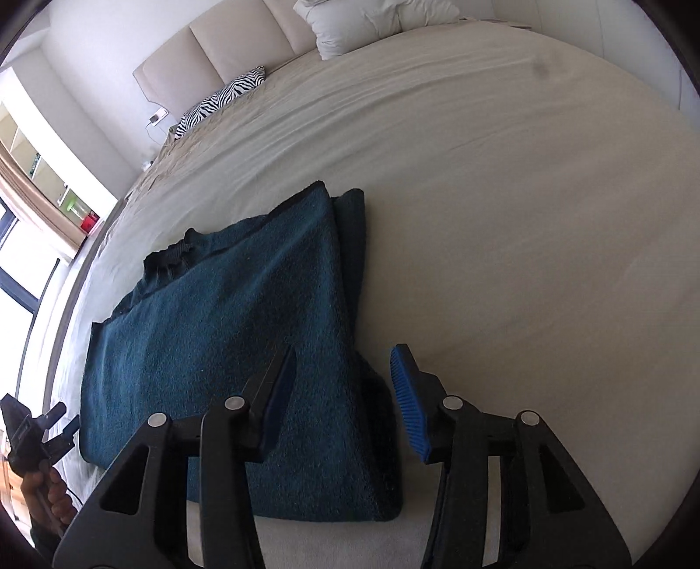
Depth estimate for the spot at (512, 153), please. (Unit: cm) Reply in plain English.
It's roughly 17.8 cm from the lens.
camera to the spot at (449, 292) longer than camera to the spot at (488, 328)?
yep
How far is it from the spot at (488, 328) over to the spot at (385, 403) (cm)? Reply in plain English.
The distance is about 6.5 cm.
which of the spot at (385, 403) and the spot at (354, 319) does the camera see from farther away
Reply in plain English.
The spot at (354, 319) is deeper.
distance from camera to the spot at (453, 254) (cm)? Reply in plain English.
Looks like 15.5 cm.
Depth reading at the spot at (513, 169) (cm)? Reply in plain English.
About 17.0 cm from the camera.
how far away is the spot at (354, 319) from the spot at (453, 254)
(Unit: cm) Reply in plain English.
Roughly 7.3 cm in a straight line.
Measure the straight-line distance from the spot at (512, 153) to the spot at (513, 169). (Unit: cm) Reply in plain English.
About 2.3 cm.
